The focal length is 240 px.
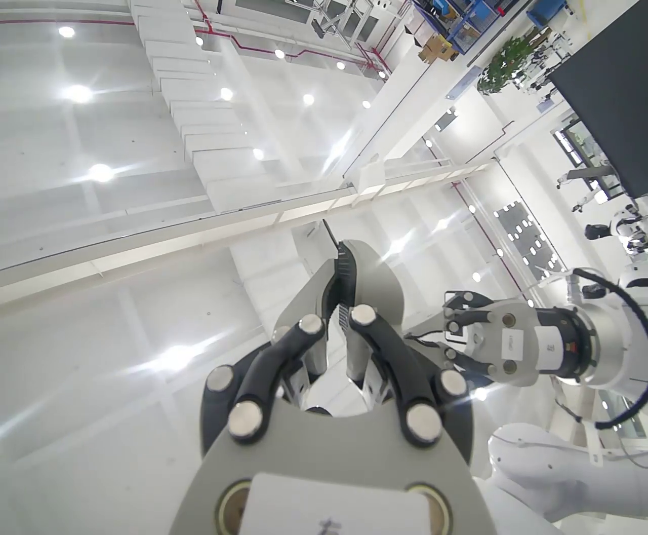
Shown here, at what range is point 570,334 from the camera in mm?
199

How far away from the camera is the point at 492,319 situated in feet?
0.70

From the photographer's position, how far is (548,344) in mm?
200

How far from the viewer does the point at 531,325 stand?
0.21 m

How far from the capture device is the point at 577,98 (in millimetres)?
1039

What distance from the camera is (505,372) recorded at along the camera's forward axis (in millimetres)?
203

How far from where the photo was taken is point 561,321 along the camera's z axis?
8.14 inches

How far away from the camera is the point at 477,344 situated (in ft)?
0.71
